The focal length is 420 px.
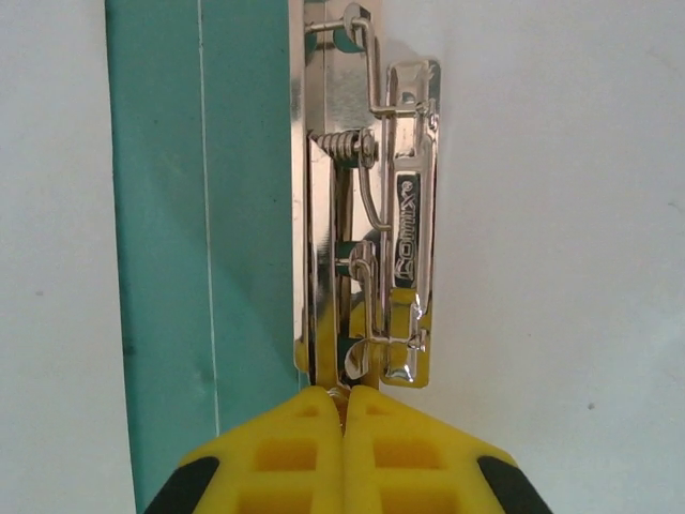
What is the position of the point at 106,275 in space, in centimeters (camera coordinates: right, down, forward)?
(-5.6, 0.5, 9.7)

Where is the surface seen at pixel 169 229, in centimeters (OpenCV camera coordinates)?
(-3.9, -0.5, 9.3)

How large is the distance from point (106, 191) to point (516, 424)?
0.106 m

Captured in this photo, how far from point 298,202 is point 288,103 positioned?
0.073ft

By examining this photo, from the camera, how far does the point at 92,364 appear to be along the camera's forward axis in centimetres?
10.0

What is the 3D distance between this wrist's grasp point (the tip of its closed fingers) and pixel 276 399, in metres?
0.018

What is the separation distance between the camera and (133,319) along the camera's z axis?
0.322 feet

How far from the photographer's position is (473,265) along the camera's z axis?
8.9 cm

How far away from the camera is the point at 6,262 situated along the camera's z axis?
100mm

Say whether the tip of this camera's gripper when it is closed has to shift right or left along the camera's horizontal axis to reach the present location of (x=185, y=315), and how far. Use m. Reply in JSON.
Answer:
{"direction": "left", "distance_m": 0.038}

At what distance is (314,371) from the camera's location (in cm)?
9.0

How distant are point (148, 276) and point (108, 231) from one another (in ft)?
0.046

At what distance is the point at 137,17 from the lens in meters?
0.090

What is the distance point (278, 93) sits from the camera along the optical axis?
0.294ft

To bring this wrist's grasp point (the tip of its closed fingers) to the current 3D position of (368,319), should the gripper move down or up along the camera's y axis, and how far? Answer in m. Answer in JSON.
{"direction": "up", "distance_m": 0.021}

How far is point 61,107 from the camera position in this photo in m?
0.094

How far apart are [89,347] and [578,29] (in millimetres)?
128

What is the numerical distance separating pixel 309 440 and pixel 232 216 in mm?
48

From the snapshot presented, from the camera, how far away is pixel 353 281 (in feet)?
0.295

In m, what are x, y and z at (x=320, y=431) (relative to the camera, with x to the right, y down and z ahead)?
(-0.005, 0.030, 0.071)

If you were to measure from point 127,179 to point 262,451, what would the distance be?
0.218 feet

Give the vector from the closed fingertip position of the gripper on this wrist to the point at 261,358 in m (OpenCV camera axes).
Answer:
(-0.020, -0.011, 0.003)
